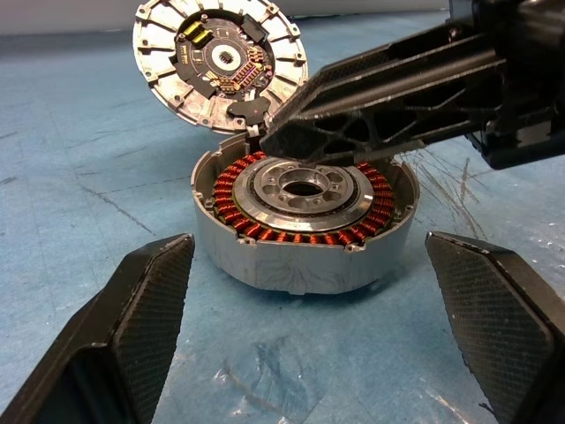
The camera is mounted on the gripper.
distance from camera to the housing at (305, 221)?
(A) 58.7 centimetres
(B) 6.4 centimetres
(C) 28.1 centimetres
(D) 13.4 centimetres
(D) 13.4 centimetres
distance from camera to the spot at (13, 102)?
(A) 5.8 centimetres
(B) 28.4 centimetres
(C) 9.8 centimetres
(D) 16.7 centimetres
(B) 28.4 centimetres
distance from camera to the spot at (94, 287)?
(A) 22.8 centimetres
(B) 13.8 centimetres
(B) 13.8 centimetres
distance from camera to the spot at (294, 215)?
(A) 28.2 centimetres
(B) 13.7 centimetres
(B) 13.7 centimetres
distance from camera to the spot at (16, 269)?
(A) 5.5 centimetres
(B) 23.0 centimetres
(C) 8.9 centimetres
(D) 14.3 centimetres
(D) 14.3 centimetres
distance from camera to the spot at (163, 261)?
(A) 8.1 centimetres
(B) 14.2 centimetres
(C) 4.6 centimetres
(A) 8.1 centimetres
